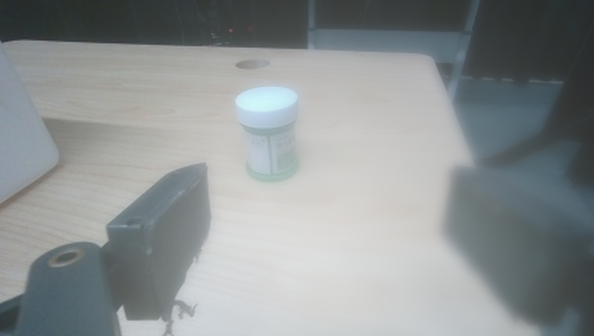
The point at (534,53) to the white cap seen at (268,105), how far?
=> Best guess: 2075 mm.
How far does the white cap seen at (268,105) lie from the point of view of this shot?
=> The depth is 187 mm.
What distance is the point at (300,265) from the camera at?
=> That's 155 mm.
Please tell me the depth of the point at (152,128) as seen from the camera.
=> 284 mm.
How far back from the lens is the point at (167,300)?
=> The camera is 70 mm from the point at (167,300).
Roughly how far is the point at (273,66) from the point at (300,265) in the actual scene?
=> Roughly 331 mm.
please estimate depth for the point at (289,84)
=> Roughly 363 mm.
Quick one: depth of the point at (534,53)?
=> Looks like 1667 mm.
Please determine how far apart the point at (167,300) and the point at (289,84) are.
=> Straight line: 321 mm.
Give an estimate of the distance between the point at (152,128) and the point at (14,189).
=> Roughly 110 mm.
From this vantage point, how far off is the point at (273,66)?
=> Around 424 mm.
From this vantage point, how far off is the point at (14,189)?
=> Around 203 mm.
